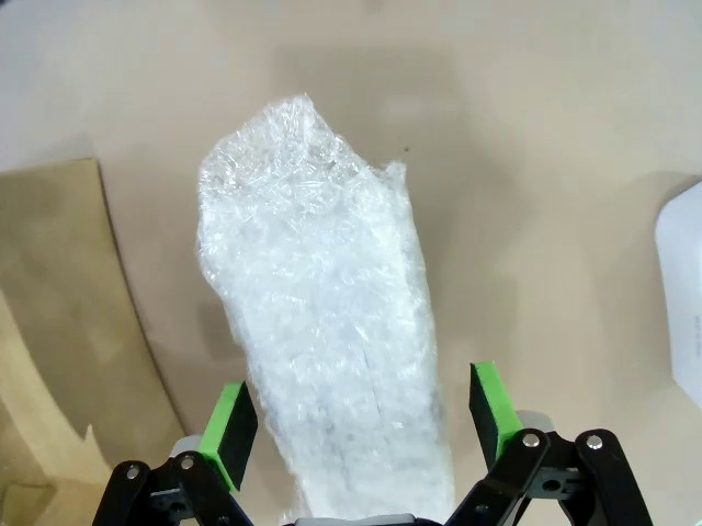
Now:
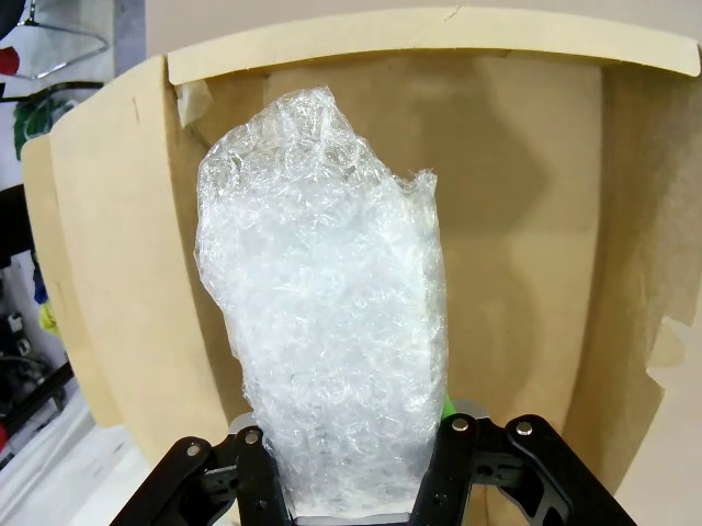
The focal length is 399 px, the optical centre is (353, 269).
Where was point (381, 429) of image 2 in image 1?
moved
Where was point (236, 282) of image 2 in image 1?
moved
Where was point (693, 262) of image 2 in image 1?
[48, 377]
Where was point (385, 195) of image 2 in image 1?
moved
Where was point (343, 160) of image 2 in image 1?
moved
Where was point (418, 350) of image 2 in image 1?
moved
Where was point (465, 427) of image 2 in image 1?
on the gripper
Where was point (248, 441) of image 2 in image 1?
on the gripper
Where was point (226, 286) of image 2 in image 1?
moved
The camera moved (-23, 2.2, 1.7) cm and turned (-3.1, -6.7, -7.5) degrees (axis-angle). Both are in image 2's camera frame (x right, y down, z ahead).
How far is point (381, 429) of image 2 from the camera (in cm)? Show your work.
Same point in image 1: it moved, so can't triangulate
Depth: about 9.9 cm
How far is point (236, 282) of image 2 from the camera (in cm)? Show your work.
Same point in image 1: it moved, so can't triangulate
Depth: about 9.1 cm
